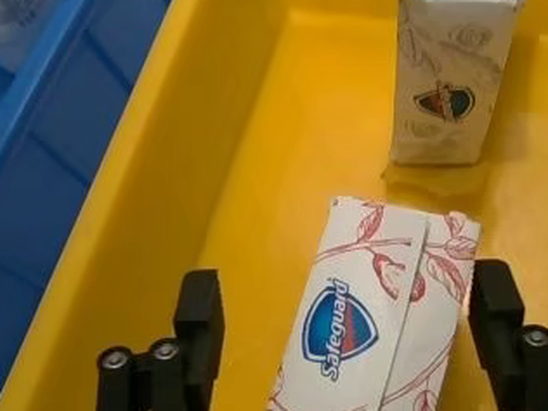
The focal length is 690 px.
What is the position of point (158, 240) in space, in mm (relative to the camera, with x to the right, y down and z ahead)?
(-41, 12, 245)

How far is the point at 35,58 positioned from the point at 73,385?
0.117 meters

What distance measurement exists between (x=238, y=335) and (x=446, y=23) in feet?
0.447

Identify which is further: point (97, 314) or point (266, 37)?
point (266, 37)

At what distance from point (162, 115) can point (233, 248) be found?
0.210 ft

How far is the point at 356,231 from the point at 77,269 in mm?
99

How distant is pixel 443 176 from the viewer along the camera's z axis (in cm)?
26.1

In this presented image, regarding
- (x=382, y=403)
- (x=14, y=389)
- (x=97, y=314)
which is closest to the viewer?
(x=382, y=403)

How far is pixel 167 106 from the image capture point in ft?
0.777

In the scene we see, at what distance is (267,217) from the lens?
0.899 ft

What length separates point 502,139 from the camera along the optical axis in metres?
0.262

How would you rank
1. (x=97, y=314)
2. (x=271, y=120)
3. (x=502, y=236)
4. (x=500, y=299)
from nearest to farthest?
(x=500, y=299), (x=97, y=314), (x=502, y=236), (x=271, y=120)

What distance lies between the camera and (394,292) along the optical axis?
14.1 centimetres

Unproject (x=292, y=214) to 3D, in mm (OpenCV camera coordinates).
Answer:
(7, 4, 272)

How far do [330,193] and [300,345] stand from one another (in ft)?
0.442

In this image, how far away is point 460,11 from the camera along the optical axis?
0.581 ft

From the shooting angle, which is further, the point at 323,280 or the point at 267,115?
the point at 267,115

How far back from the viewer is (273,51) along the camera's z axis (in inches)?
12.11

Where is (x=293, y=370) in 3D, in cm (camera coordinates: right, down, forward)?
(0.4, 3.4, 14.1)

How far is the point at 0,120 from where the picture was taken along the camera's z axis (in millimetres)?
240

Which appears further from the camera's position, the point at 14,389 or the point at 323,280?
the point at 14,389

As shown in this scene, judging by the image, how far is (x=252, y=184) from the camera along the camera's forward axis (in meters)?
0.283

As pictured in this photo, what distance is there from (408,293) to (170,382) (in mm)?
54
